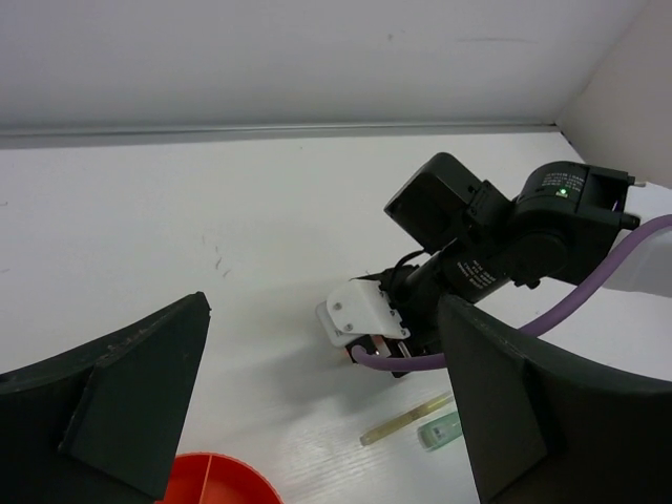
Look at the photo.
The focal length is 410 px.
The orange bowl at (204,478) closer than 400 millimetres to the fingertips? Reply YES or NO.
YES
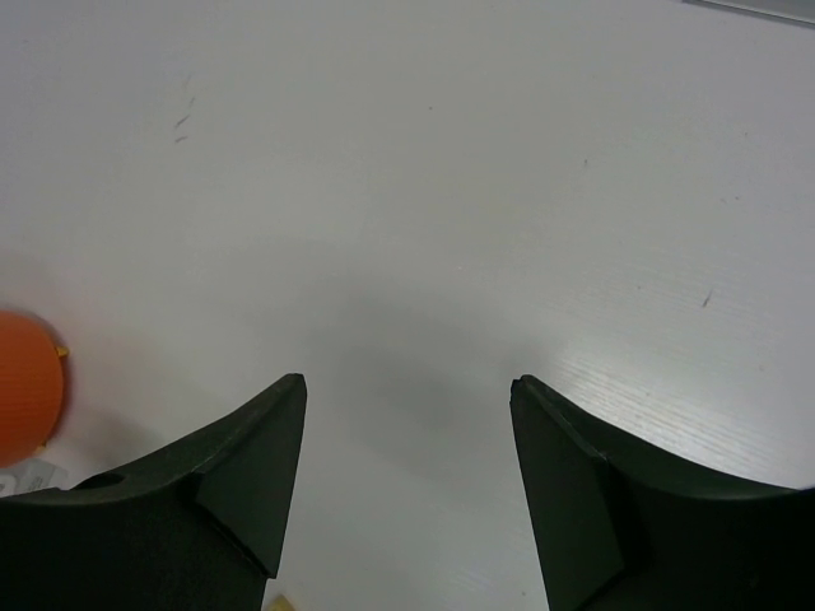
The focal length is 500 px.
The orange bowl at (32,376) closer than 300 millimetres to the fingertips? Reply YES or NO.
NO
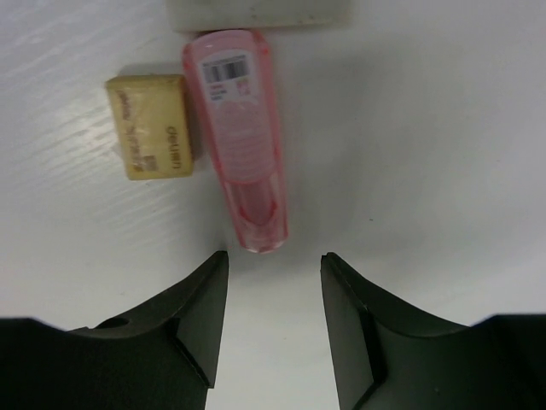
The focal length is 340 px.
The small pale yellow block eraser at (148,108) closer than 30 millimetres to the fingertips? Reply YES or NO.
NO
